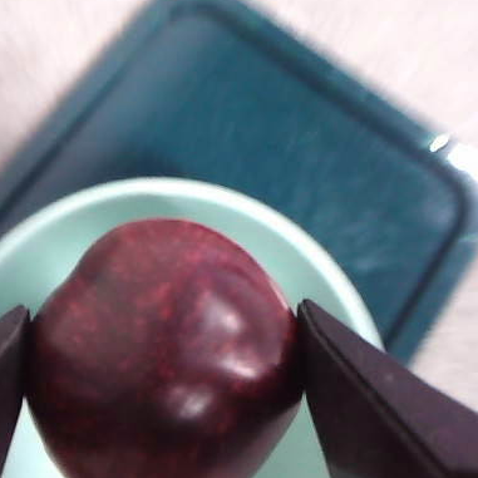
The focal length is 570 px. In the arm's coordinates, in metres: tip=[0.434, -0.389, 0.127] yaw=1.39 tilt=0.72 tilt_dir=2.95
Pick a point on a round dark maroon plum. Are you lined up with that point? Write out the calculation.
Round dark maroon plum: at (166, 377)
Spot straight below the gripper: (170, 319)
Offset right in the picture ≈ -0.001 m
Offset up in the picture ≈ -0.012 m
Picture right, in the arm's axes = (cos(yaw), sin(yaw)) = (cos(1.39), sin(1.39)) = (0.180, 0.984)
Picture up, in the arm's axes = (-sin(yaw), cos(yaw)) = (-0.984, 0.180)
Move = offset right × picture right + offset up × picture up = -0.001 × (0.180, 0.984) + (-0.012) × (-0.984, 0.180) = (0.012, -0.003) m
Goal = tip + move = (0.434, -0.389) + (0.012, -0.003) = (0.446, -0.392) m
Distance to move = √(0.012² + (-0.003)²) = 0.012 m
Lined up (within 0.02 m)? 0.012 < 0.02, so yes
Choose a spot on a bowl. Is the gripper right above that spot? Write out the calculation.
Bowl: at (35, 256)
Spot straight below the gripper: (170, 319)
Offset right in the picture ≈ -0.039 m
Offset up in the picture ≈ 0.022 m
Picture right, in the arm's axes = (cos(yaw), sin(yaw)) = (cos(1.39), sin(1.39)) = (0.180, 0.984)
Picture up, in the arm's axes = (-sin(yaw), cos(yaw)) = (-0.984, 0.180)
Move = offset right × picture right + offset up × picture up = -0.039 × (0.180, 0.984) + 0.022 × (-0.984, 0.180) = (-0.029, -0.034) m
Goal = tip + move = (0.434, -0.389) + (-0.029, -0.034) = (0.405, -0.423) m
Distance to move = √((-0.029)² + (-0.034)²) = 0.045 m
Lined up (within 0.02 m)? 0.045 ≥ 0.02, so no
